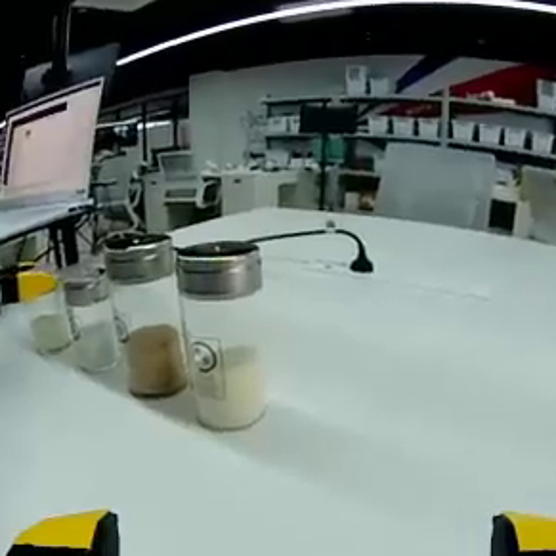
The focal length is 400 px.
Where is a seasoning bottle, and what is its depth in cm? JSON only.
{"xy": [220, 272], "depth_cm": 23.4}
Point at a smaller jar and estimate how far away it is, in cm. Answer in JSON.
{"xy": [96, 352], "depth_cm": 34.5}
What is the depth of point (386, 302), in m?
0.517
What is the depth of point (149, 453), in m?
0.253
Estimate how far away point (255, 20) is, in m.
3.266
